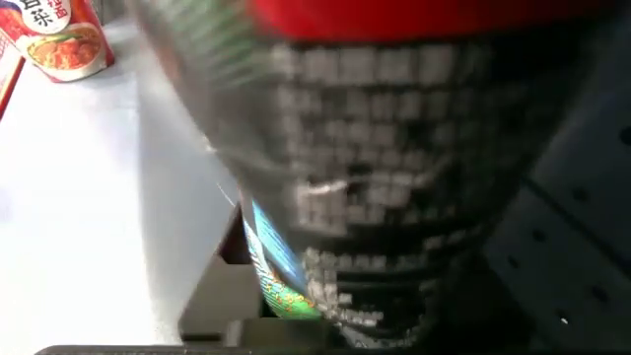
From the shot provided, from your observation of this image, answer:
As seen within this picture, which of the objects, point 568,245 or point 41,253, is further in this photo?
point 41,253

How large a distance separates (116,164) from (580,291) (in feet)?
0.928

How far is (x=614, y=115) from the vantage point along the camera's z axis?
0.275ft

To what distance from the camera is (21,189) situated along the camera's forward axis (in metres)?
0.237

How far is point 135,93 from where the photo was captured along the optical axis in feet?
1.010

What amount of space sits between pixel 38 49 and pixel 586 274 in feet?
1.375

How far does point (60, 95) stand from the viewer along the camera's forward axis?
1.037 feet

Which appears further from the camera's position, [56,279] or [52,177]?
[52,177]

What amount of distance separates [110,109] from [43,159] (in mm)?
67

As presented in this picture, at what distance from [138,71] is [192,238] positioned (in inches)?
8.88

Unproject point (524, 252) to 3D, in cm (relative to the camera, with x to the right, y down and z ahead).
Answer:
(8.1, 2.9, 12.6)

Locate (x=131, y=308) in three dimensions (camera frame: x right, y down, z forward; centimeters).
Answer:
(-10.0, 7.1, 17.5)

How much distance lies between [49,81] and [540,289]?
1.456ft

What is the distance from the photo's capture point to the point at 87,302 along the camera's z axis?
179mm

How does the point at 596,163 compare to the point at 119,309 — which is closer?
the point at 596,163

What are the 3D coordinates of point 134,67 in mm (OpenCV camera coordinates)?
(-190, -117, 340)

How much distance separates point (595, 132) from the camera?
0.089 meters

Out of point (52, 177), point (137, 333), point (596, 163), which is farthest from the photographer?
point (52, 177)

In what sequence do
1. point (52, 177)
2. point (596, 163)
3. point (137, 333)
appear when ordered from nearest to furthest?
1. point (596, 163)
2. point (137, 333)
3. point (52, 177)

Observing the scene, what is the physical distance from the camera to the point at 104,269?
19.1cm

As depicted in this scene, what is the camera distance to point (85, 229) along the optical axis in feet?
0.689

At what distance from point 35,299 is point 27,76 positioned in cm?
28.4

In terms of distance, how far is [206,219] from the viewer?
0.685 feet
